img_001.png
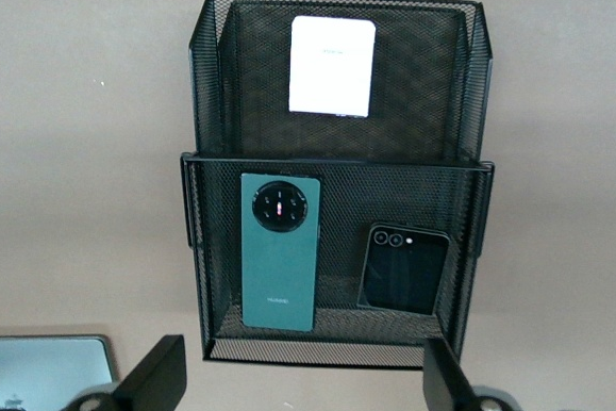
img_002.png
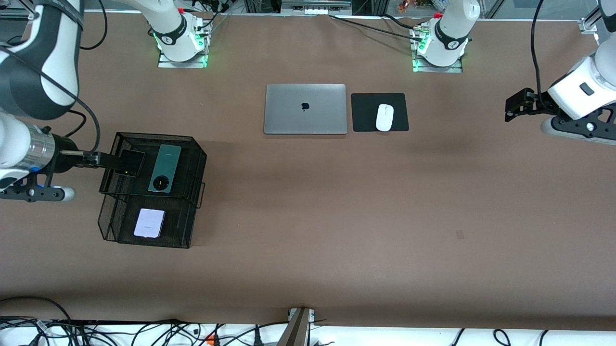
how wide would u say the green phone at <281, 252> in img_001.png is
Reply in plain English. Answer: Probably around 6.7 cm.
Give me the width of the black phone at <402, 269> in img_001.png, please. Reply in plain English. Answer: 7.0 cm
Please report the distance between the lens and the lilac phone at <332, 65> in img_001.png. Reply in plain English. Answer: Estimated at 38.6 cm.
